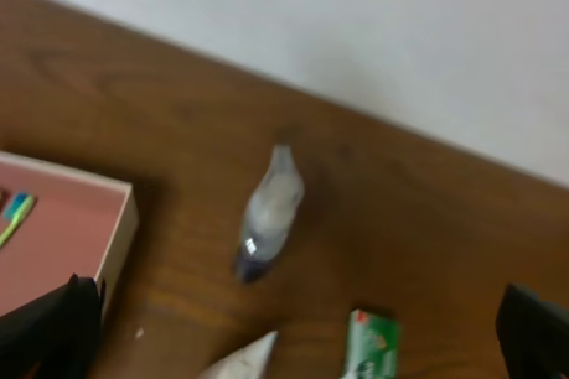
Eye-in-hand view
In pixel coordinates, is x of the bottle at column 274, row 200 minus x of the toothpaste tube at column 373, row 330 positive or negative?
negative

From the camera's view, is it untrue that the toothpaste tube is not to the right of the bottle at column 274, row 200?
yes

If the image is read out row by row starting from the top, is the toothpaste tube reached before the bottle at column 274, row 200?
no

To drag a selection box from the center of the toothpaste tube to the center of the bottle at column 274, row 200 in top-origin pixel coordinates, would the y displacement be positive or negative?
negative

